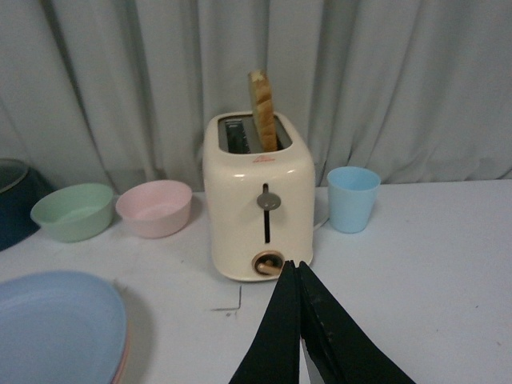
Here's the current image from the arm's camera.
1. Before the grasp: does the pink bowl at 154,208 fit within a 0.2 metres grip aperture?
(A) No
(B) Yes
(B) Yes
2. i need the depth for the pink bowl at 154,208
(A) 1.789 metres
(B) 0.992 metres
(C) 0.550 metres
(D) 0.305 metres
(C) 0.550 metres
3. How far does the camera sit from the mint bowl at 59,215?
(A) 0.349 metres
(B) 0.230 metres
(C) 0.528 metres
(D) 0.800 metres
(C) 0.528 metres
